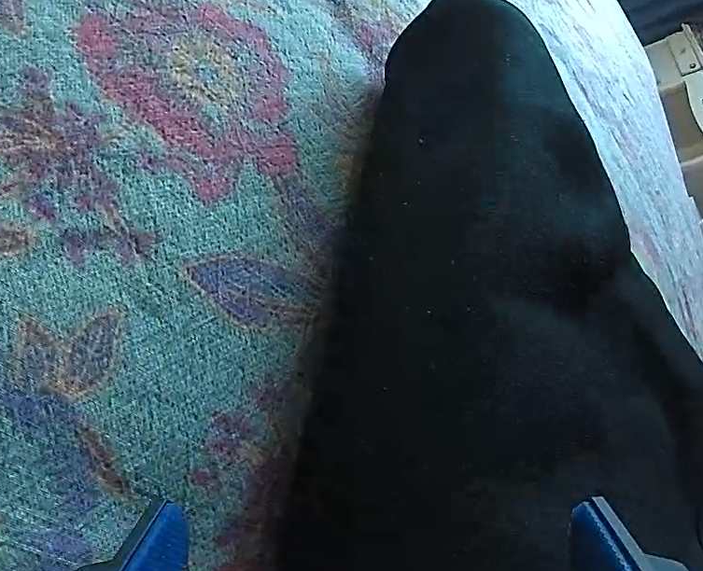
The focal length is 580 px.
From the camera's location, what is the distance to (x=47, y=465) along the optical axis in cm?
8.5

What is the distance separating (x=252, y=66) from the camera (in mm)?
157

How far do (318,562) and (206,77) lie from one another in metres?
0.121

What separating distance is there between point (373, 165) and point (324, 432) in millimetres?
82

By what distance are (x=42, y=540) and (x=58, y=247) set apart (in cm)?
5.4

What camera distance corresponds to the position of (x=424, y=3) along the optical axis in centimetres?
26.4

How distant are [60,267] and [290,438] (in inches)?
2.53

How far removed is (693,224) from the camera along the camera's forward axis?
1003 mm

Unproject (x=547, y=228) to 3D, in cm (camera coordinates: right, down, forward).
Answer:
(5.7, -1.8, 16.1)

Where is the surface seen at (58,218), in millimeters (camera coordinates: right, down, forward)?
(-57, -14, 101)

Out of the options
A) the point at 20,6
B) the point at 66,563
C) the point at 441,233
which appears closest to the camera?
the point at 66,563

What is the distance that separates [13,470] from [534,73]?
19.3 centimetres

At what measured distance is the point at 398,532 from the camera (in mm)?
106

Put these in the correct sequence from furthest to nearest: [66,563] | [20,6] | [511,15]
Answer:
[511,15] → [20,6] → [66,563]

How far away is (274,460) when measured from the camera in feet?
0.403

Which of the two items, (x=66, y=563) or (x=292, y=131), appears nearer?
(x=66, y=563)

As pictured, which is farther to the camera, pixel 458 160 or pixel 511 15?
pixel 511 15

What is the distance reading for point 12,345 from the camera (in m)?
0.087

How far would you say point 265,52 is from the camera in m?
0.163

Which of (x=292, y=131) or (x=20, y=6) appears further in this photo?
(x=292, y=131)

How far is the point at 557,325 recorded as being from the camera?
0.512 feet

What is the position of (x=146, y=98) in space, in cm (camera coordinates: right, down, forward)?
(-4.9, -4.6, 12.6)
